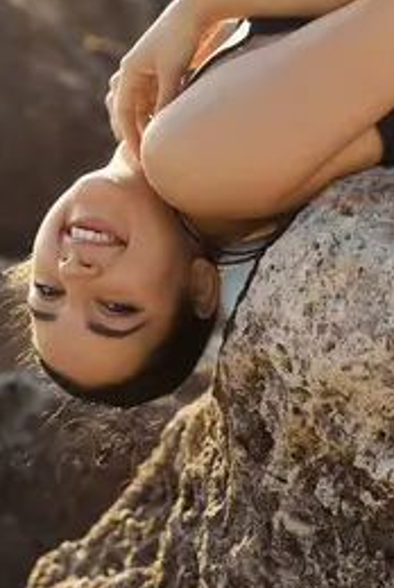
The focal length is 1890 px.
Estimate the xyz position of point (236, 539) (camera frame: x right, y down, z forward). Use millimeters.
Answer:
(58, 360, 2767)

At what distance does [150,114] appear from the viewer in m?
3.06

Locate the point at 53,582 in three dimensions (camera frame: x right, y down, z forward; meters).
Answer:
(-0.26, 0.52, 3.43)

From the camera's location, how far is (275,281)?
8.61ft

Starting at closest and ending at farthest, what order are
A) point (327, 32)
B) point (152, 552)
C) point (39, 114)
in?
point (327, 32) → point (152, 552) → point (39, 114)

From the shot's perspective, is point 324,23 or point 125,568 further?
point 125,568

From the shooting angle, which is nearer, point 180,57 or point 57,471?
point 180,57

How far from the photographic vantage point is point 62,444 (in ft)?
12.9

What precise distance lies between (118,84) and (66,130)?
293 cm

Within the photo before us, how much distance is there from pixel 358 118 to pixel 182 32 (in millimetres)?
351

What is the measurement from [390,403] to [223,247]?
1.68ft

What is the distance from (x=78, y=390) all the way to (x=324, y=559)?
0.55 m

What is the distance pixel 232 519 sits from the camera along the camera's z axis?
9.15ft

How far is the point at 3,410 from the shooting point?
412 centimetres

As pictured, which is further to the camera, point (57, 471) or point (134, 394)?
point (57, 471)

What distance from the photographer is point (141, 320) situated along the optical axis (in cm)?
289

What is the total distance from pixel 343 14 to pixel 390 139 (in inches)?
7.8

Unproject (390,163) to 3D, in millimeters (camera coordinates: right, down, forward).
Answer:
(286, -192, 2774)

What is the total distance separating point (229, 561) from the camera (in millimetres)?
2763

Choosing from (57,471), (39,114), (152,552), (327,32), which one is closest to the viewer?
(327,32)

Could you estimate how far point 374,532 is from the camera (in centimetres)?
258

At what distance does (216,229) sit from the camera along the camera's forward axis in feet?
9.39

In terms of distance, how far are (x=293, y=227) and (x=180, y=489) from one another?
631 mm
